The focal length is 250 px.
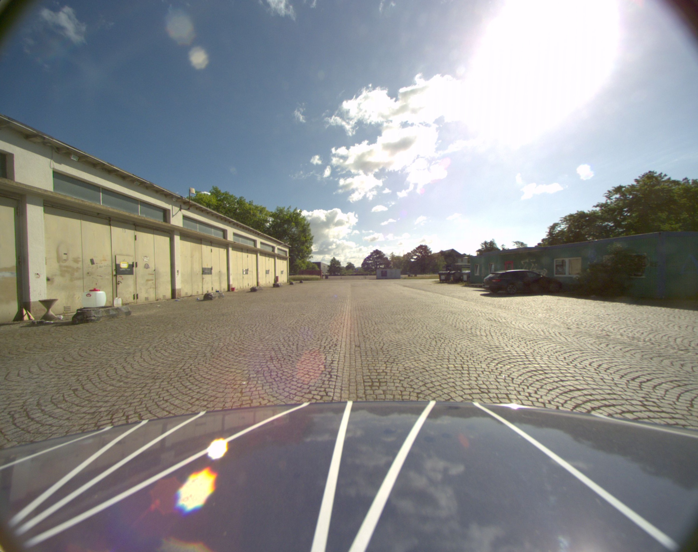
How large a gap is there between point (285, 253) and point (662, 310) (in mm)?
34875

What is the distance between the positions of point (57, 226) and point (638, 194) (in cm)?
5418

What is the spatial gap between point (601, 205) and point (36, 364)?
51.3 meters

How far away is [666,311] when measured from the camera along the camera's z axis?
8.81 metres

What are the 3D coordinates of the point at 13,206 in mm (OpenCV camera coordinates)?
(-9689, -2080, 7043)

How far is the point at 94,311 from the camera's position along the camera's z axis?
7.31m

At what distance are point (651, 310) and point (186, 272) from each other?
2147cm

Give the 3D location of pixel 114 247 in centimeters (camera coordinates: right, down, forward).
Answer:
(-969, -128, 1006)

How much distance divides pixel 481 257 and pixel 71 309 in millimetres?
28184

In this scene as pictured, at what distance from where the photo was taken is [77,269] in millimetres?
8687

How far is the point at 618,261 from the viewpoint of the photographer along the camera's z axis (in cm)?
1194

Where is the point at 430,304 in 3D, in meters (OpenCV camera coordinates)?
(3.93, 1.24, 11.94)

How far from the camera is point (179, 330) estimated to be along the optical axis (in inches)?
269

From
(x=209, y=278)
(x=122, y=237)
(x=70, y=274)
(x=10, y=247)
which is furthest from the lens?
(x=209, y=278)

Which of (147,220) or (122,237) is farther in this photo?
(147,220)

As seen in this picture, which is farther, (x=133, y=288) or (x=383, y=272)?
(x=383, y=272)

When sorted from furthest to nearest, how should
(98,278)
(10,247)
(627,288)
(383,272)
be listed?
(383,272) → (627,288) → (98,278) → (10,247)

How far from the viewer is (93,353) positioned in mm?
4867

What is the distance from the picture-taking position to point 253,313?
9.74 m

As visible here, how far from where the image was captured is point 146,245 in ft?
38.2

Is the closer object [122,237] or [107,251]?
[107,251]

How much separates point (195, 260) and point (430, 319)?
567 inches

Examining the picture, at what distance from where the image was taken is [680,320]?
24.4 feet
